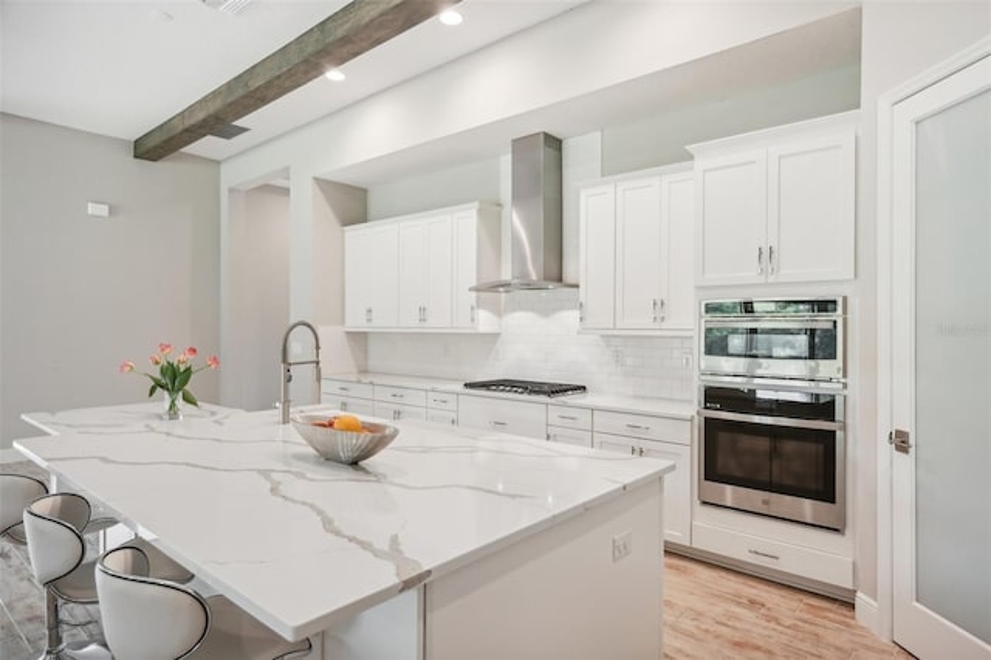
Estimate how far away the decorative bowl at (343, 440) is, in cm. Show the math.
Endpoints: (291, 422), (397, 435)
Physical size ≈ 34.9 cm
Size in pixels = √((397 − 291)² + (435 − 422)²) = 107 px
Focal length ≈ 600 px
Depth = focal length × physical size ÷ size in pixels = 600 × 34.9 ÷ 107 = 195.7 cm
